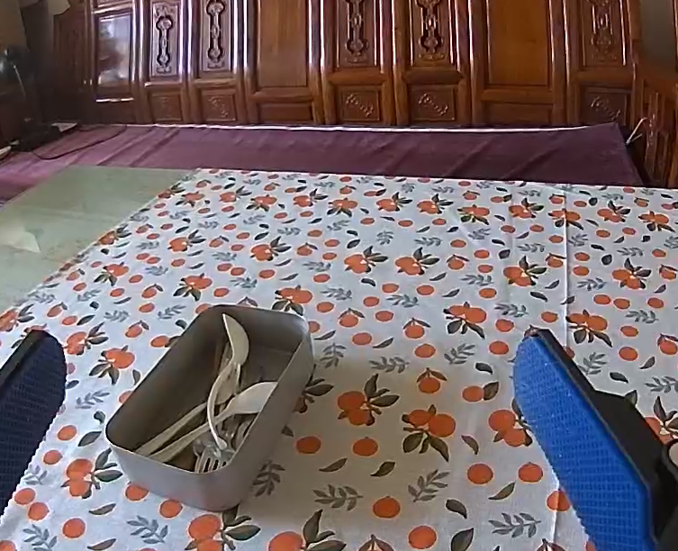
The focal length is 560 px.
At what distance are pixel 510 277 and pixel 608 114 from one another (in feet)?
3.086

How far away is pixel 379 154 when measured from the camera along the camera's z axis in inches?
53.24

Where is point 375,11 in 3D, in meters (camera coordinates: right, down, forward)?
(0.114, -0.750, 1.462)

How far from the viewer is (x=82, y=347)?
2.019 feet

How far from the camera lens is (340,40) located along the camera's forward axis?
152.2cm

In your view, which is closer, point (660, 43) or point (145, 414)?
point (145, 414)

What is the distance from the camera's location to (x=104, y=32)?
182.8 centimetres

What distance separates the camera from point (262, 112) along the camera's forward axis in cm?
168.7

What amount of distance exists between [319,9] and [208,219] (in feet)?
3.141

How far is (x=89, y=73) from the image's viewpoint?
6.260 feet

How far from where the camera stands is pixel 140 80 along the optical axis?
1.826 meters

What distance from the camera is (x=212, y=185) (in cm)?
100.2

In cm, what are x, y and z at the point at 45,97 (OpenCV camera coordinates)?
(-123.8, -71.9, 201.8)

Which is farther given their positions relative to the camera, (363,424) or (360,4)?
(360,4)

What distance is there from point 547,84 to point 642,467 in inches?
58.31

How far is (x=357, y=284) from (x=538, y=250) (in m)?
0.246

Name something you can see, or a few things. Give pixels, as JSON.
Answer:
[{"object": "tin", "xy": [185, 468]}]

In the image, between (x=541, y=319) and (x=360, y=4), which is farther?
(x=360, y=4)
